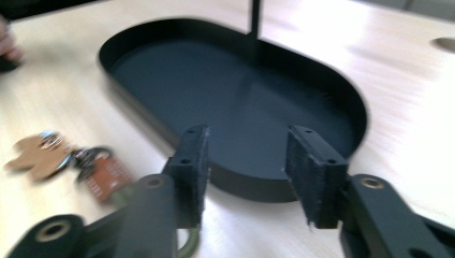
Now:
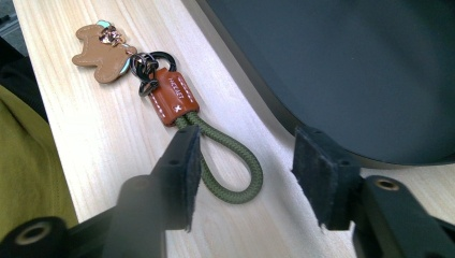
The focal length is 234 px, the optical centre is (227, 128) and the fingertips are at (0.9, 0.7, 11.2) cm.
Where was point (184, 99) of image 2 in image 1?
[119, 176]
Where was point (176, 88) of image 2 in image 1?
[113, 169]
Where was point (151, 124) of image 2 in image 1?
[85, 208]
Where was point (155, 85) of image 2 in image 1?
[91, 170]
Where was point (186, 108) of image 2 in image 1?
[121, 183]
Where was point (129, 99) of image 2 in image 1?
[63, 191]
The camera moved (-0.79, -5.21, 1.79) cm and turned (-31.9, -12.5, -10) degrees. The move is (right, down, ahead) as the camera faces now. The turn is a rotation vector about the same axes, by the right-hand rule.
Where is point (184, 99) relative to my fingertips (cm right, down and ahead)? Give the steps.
In image 1: (119, 176)
Lens distortion: small
Without the rotation = (119, 176) rotated by (31.9, 12.5, 10) degrees = (177, 27)
Shift in y = 27 - 99 = -72 px
Pixels from centre = 27 - 128 = -101 px
Depth = (focal length * move down - pixels from centre * move ahead) / shift = (234 * (-5.21) - (-101) * 1.79) / (-72) = (-1219.14 - (-180.79)) / (-72) = -1038.35 / (-72) = 14.4 cm
Right of the camera = (x - centre x) * depth / focal length = (184 - 227) * 14.4 / 234 = -2.6 cm
Down from the camera = (y - centre y) * depth / focal length = (99 - 128) * 14.4 / 234 = -1.8 cm
From the fingertips = (right, down, depth) - fingertips = (-2.6, -1.8, 14.4) - (0.9, 0.7, 11.2) = (-3.5, -2.5, 3.2) cm
Is that point where the fingertips would close? no
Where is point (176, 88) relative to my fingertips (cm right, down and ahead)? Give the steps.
In image 1: (113, 169)
Lens distortion: small
Without the rotation = (113, 169) rotated by (31.9, 12.5, 10) degrees = (172, 19)
Shift in y = 19 - 88 = -69 px
Pixels from centre = 19 - 128 = -109 px
Depth = (focal length * move down - pixels from centre * move ahead) / shift = (234 * (-5.21) - (-109) * 1.79) / (-69) = (-1219.14 - (-195.11)) / (-69) = -1024.03 / (-69) = 14.8 cm
Right of the camera = (x - centre x) * depth / focal length = (176 - 227) * 14.8 / 234 = -3.2 cm
Down from the camera = (y - centre y) * depth / focal length = (88 - 128) * 14.8 / 234 = -2.5 cm
From the fingertips = (right, down, depth) - fingertips = (-3.2, -2.5, 14.8) - (0.9, 0.7, 11.2) = (-4.1, -3.2, 3.6) cm
Is that point where the fingertips would close? no
